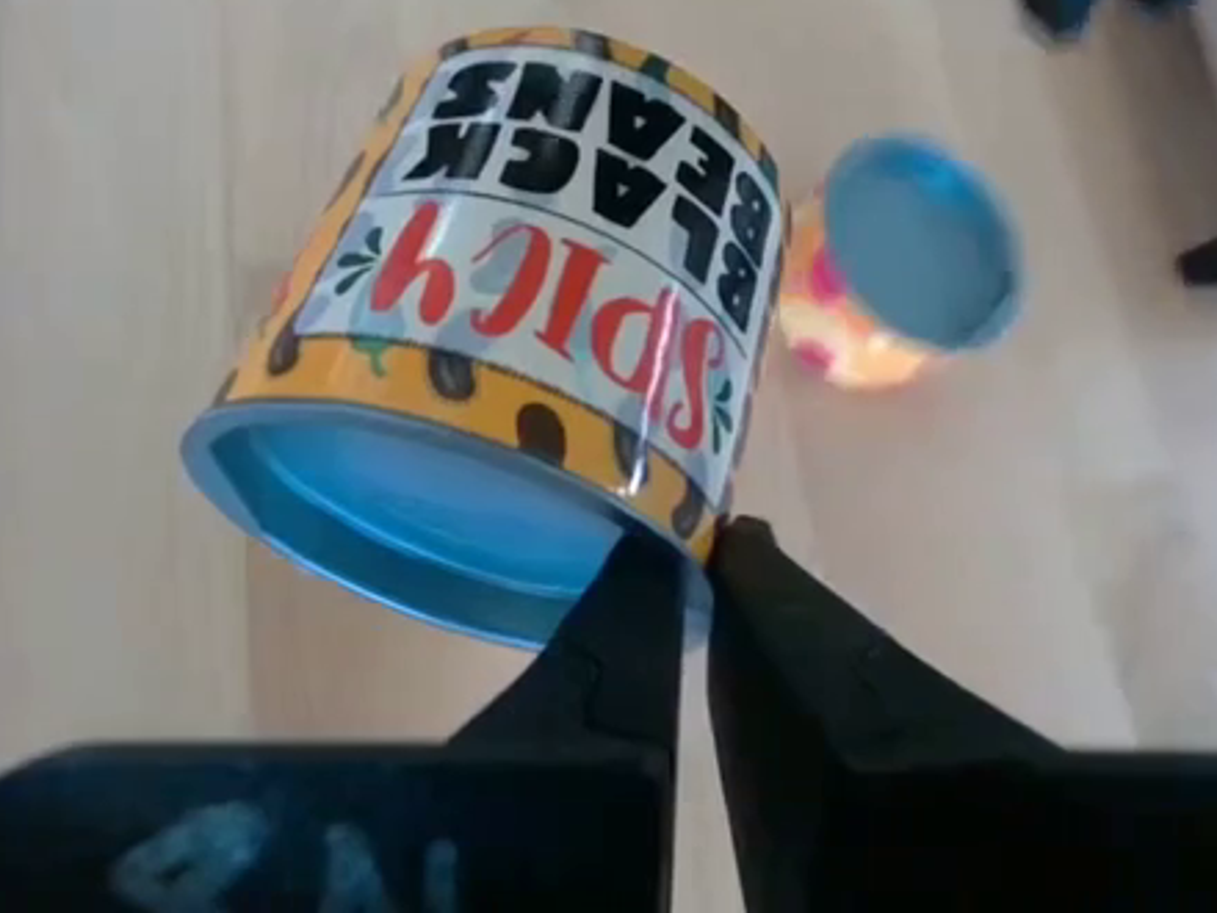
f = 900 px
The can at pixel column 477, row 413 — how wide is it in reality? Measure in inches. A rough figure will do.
2 inches
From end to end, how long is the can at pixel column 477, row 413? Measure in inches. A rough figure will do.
3 inches
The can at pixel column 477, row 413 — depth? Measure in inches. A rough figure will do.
3 inches
